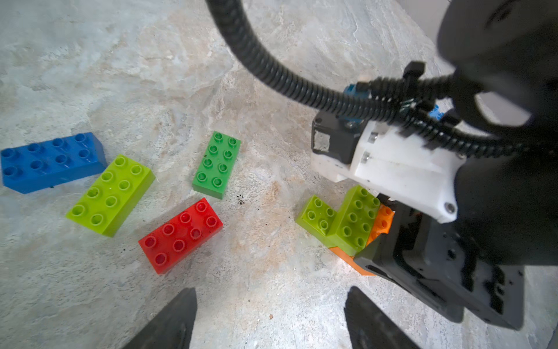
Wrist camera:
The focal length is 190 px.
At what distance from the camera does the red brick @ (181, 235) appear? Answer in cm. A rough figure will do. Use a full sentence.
In camera coordinates, the red brick @ (181, 235) has a depth of 17 cm.

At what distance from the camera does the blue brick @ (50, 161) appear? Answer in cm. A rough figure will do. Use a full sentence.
In camera coordinates, the blue brick @ (50, 161) has a depth of 16 cm.

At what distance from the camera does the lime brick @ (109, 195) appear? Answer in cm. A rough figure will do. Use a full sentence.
In camera coordinates, the lime brick @ (109, 195) has a depth of 17 cm.

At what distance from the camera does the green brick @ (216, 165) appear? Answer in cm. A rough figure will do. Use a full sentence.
In camera coordinates, the green brick @ (216, 165) has a depth of 20 cm.

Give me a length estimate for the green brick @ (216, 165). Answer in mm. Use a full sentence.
The length of the green brick @ (216, 165) is about 65 mm.

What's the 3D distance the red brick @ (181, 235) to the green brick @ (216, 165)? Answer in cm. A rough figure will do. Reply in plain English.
Straight-line distance, the red brick @ (181, 235) to the green brick @ (216, 165): 7 cm.

